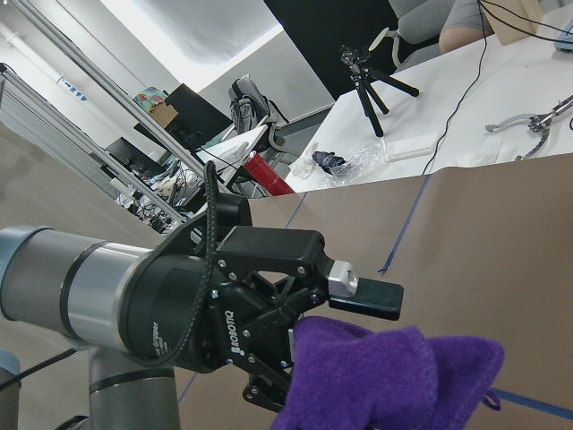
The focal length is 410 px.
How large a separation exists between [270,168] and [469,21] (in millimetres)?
817

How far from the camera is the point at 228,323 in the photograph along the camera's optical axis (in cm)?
25.7

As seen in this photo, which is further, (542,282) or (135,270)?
(542,282)

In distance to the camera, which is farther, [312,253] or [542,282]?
[542,282]

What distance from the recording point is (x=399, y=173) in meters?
1.122

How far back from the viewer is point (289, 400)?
17.1 centimetres

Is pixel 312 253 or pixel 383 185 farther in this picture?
pixel 383 185

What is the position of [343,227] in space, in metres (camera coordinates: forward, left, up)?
(0.948, -0.128, -0.031)

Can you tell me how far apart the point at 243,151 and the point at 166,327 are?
2017 mm

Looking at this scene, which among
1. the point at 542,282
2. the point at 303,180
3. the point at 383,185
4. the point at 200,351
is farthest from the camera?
the point at 303,180

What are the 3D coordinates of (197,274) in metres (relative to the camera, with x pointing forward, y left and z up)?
(0.259, 0.056, -0.038)

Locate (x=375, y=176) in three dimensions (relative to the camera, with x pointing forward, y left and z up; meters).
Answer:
(1.190, -0.253, 0.108)

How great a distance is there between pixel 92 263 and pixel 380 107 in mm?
1258

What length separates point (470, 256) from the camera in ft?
2.158

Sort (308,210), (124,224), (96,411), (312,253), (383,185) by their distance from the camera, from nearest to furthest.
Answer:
(312,253) < (96,411) < (383,185) < (308,210) < (124,224)

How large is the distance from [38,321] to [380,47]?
2559mm

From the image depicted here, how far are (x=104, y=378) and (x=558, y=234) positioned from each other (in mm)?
591

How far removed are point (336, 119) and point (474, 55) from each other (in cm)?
55.4

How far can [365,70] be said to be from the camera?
4.233ft

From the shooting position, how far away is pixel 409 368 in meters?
0.161

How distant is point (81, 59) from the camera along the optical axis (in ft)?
3.801

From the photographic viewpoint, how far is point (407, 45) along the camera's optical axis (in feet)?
7.875

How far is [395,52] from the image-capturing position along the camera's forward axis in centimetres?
240.2
